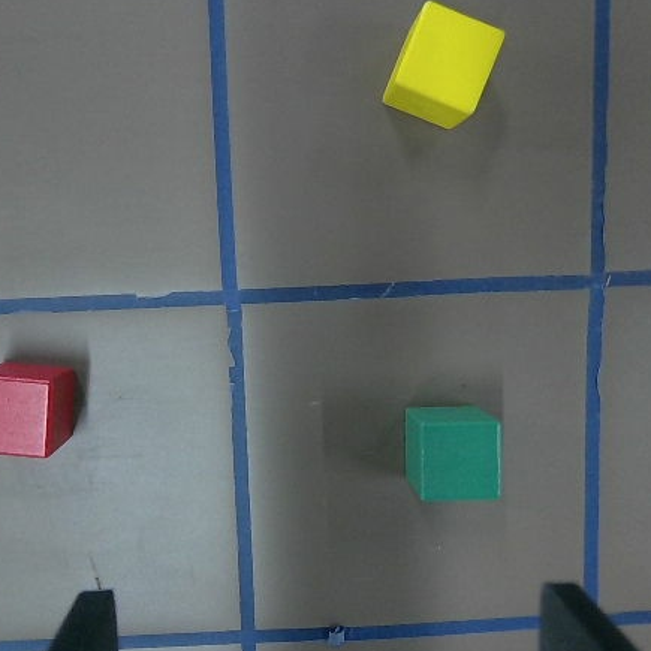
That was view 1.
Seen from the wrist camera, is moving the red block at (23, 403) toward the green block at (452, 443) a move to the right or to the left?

right

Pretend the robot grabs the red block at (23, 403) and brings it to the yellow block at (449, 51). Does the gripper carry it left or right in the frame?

right

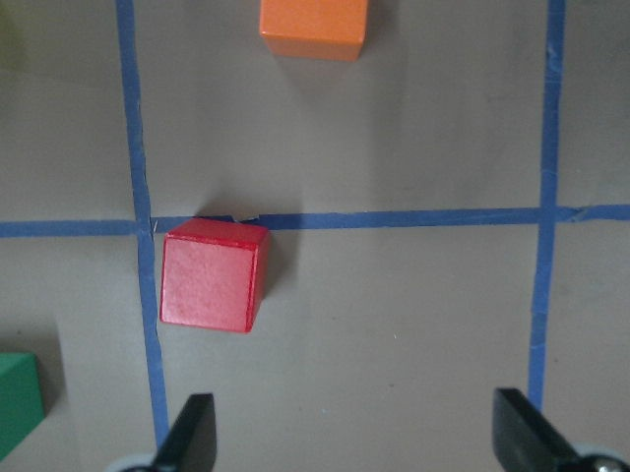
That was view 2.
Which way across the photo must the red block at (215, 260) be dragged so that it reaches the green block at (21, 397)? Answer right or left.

left

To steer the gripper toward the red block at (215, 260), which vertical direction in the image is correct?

up

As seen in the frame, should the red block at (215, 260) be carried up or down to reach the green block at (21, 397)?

down

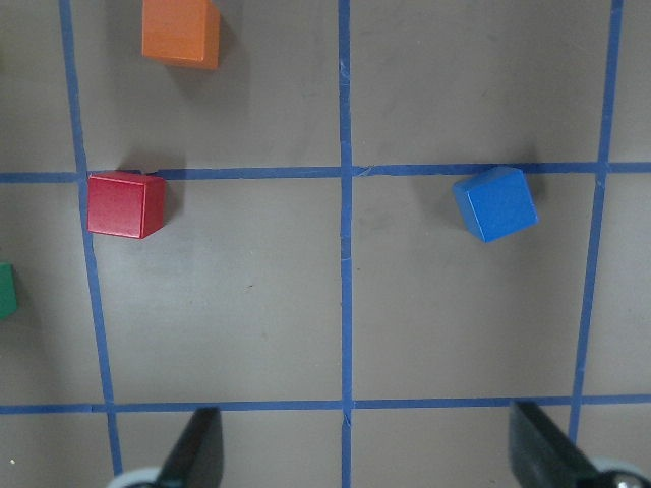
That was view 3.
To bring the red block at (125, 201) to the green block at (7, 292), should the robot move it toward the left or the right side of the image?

left

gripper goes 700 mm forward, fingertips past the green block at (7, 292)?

yes

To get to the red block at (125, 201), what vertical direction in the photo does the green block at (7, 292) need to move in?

up

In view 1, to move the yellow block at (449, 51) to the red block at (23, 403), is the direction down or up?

down

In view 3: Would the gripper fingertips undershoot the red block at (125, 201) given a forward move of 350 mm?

no

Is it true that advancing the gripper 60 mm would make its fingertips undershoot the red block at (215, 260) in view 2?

yes

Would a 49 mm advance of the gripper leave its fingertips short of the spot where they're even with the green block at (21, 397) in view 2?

yes

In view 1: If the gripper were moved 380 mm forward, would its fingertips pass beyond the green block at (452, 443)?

yes

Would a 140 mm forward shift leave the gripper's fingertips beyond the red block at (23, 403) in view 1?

no

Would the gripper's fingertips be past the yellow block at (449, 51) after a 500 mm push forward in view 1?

yes

